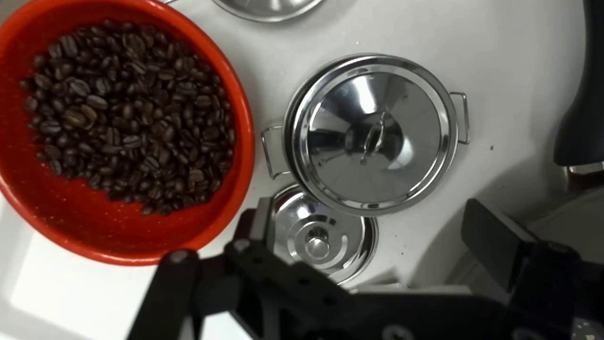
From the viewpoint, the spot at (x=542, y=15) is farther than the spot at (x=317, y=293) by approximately 131mm.
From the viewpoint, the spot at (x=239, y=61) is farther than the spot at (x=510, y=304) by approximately 148mm.
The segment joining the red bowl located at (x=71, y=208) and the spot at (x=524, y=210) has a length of 319mm.
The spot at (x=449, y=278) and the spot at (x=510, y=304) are 194mm apart.
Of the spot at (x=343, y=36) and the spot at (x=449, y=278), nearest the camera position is the spot at (x=343, y=36).
